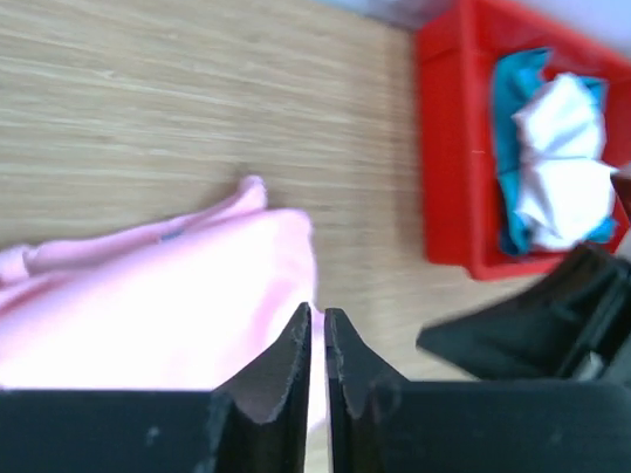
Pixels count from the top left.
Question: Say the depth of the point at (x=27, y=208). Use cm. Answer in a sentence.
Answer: Looking through the camera, the point at (x=27, y=208) is about 29.4 cm away.

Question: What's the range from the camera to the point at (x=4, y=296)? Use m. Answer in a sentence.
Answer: In this image, the depth of the point at (x=4, y=296) is roughly 0.264 m.

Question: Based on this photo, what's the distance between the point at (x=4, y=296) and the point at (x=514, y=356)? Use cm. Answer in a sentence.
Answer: The estimated distance from the point at (x=514, y=356) to the point at (x=4, y=296) is 29.9 cm.

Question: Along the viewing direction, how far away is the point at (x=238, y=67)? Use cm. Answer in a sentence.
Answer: The point at (x=238, y=67) is at a depth of 38.5 cm.

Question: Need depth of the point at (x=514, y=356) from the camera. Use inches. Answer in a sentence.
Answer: The point at (x=514, y=356) lies at roughly 10.5 in from the camera.

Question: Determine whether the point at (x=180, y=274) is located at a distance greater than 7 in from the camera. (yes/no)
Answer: Yes

